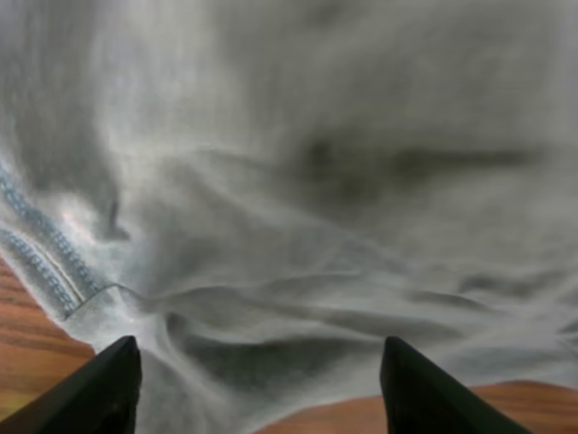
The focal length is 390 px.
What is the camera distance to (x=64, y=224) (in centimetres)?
9.0

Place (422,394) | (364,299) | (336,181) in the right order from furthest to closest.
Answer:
(364,299) > (336,181) > (422,394)

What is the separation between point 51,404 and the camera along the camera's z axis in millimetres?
60

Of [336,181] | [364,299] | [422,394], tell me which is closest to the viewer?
[422,394]

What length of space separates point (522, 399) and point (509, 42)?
19.7 centimetres

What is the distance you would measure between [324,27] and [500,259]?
88mm

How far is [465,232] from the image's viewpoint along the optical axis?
0.368ft

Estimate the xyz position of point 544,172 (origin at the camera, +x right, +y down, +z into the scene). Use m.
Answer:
(0.067, -0.011, 0.105)

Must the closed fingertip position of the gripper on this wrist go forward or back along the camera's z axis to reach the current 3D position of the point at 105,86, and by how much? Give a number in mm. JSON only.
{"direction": "back", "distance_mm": 20}

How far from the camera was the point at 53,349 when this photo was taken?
12.2 centimetres

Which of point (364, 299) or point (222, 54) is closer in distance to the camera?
point (222, 54)

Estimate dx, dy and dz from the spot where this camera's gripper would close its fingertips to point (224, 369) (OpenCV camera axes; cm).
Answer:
(-1.5, 1.9, 3.8)

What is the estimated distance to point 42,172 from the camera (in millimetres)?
83

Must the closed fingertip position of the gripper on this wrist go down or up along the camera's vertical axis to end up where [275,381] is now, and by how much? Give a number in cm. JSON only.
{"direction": "down", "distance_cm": 2.7}

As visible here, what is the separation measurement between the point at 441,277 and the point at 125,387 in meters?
0.092

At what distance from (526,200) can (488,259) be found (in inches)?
0.81

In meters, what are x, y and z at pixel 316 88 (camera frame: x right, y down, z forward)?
(0.006, -0.027, 0.082)

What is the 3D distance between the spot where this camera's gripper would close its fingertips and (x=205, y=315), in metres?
0.026

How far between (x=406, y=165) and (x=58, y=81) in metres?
0.079

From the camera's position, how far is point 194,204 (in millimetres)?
94

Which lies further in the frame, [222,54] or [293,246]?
[293,246]

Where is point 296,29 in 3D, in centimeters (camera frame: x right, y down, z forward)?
(0.1, -3.6, 7.5)

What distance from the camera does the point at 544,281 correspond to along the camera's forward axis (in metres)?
0.129

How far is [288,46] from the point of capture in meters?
0.076

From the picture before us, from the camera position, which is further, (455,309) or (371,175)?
(455,309)

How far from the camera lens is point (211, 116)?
82 millimetres

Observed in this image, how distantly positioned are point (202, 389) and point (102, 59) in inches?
4.43
